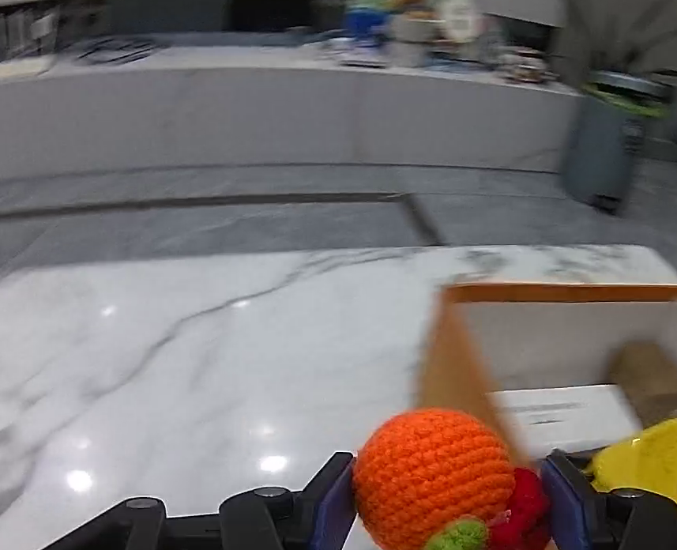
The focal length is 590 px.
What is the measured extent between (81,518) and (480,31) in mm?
1824

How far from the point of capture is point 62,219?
136.3 centimetres

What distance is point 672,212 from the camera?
1835mm

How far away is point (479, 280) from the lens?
0.581 m

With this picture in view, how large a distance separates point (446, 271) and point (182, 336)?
0.268 meters

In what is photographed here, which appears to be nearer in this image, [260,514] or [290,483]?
[260,514]

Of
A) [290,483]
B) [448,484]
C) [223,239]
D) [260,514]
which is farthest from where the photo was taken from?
[223,239]

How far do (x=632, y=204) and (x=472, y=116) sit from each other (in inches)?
24.99

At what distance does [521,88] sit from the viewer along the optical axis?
1712 millimetres

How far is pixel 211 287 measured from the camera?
0.530m

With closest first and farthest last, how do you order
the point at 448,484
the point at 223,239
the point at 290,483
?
the point at 448,484 < the point at 290,483 < the point at 223,239

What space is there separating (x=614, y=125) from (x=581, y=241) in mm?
400

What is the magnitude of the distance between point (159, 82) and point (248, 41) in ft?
1.227

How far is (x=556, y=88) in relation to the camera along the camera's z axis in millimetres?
1777

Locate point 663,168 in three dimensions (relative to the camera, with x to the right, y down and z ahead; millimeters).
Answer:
(1357, -481, 2212)

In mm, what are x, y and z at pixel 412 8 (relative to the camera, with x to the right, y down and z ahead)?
(196, -819, 1673)

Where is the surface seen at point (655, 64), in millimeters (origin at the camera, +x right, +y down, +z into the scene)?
(1174, -846, 1938)

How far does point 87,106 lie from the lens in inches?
57.49

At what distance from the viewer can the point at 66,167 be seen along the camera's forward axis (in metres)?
1.537

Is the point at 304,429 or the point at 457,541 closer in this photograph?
the point at 457,541

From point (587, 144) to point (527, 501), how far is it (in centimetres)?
179.5

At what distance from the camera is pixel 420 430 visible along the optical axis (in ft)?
0.422

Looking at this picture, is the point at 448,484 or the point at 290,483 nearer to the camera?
the point at 448,484
